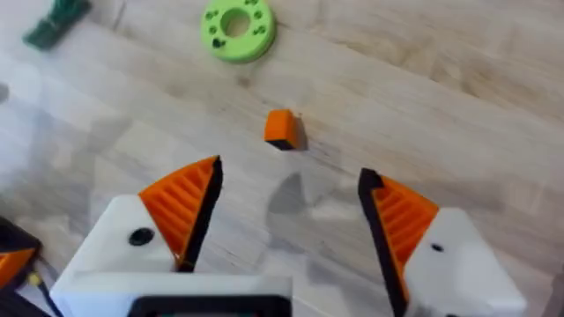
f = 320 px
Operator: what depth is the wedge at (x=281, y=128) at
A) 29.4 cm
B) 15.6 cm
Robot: A) 29.4 cm
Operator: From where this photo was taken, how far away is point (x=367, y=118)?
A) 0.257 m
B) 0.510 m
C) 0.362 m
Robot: C) 0.362 m
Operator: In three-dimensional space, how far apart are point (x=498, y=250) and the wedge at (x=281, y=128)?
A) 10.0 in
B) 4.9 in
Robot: A) 10.0 in
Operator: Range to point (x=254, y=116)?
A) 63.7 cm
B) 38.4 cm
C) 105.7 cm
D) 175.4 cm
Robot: B) 38.4 cm
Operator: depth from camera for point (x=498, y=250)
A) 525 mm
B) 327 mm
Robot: B) 327 mm
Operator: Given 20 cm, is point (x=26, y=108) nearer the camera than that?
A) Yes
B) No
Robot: B) No
